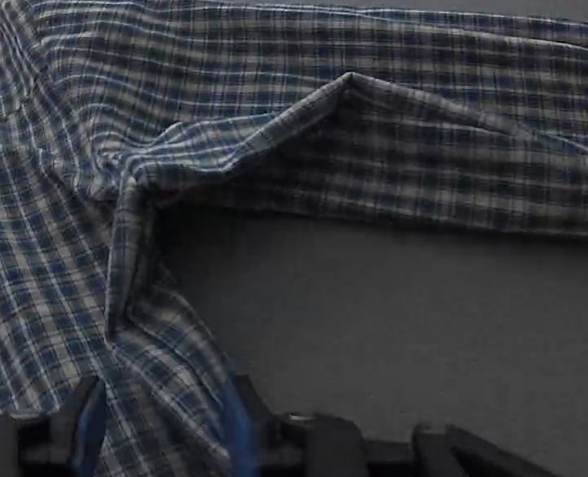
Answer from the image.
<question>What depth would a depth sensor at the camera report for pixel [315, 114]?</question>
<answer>20 cm.</answer>
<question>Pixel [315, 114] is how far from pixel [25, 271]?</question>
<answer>11 cm.</answer>
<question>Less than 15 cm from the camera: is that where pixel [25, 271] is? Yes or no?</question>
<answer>No.</answer>
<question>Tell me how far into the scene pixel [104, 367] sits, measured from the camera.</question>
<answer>17 cm.</answer>
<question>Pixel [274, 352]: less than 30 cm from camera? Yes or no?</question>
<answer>Yes.</answer>
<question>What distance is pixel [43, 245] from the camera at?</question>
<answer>20 cm.</answer>
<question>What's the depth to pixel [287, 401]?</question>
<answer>17 cm.</answer>
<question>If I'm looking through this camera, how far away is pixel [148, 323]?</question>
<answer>16 cm.</answer>
